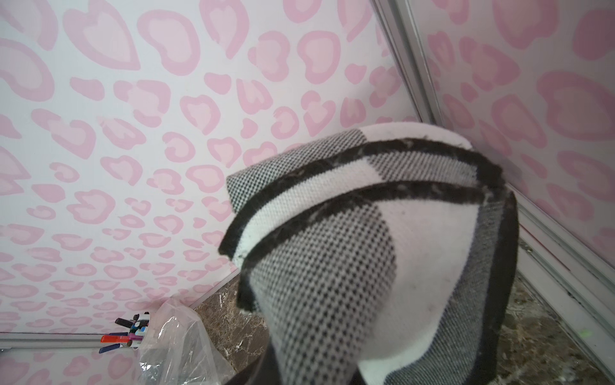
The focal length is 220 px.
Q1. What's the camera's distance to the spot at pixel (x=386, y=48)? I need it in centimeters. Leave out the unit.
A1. 35.2

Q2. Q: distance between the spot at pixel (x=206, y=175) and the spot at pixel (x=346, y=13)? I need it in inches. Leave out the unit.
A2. 14.1

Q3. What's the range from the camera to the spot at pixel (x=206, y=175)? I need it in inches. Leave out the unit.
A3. 17.3

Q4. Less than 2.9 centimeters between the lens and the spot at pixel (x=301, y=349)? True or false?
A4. False.

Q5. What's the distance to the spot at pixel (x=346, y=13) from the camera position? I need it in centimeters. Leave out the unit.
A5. 30.8

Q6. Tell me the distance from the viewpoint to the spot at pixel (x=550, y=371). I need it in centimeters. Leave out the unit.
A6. 23.3

